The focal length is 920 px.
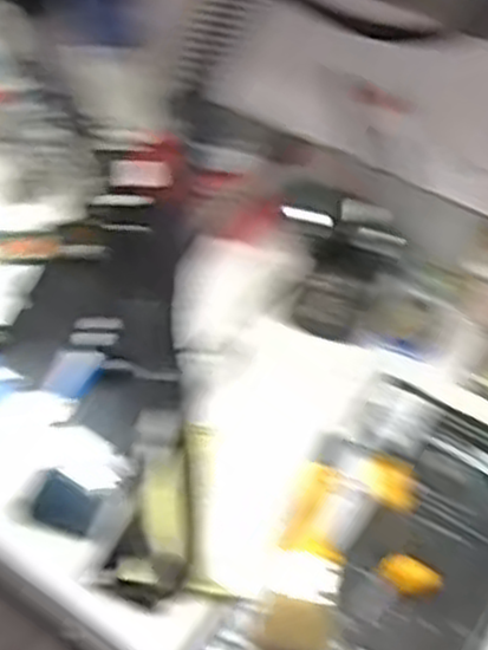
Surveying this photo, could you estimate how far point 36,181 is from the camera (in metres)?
1.087

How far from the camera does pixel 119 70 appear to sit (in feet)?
1.685

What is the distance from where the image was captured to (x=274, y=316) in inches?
36.61

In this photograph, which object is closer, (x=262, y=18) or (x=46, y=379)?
(x=262, y=18)

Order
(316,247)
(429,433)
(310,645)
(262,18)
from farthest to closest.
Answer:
(316,247)
(429,433)
(310,645)
(262,18)

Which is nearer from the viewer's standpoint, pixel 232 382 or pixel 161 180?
pixel 232 382

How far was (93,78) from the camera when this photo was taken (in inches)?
20.54

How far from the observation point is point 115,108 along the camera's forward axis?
53.4 centimetres

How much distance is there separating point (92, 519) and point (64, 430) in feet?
0.318

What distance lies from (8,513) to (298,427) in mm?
267

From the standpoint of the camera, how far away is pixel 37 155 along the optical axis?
1.110 meters

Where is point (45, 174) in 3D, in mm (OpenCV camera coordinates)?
(-235, -179, 1093)

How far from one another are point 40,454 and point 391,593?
33.4 centimetres

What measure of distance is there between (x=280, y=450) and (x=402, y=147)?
18.10 inches

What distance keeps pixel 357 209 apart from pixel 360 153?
0.362 m

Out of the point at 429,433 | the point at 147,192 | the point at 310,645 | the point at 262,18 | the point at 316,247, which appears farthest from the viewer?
the point at 147,192

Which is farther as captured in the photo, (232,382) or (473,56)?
(232,382)

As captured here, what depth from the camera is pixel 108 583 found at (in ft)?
2.555

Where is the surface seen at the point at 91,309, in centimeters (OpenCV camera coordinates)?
(-15.2, -1.7, 93.6)

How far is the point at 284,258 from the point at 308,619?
1.177 feet

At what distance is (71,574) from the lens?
779 mm

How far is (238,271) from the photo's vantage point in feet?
3.044

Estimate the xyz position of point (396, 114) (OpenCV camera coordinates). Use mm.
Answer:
(71, -99, 421)
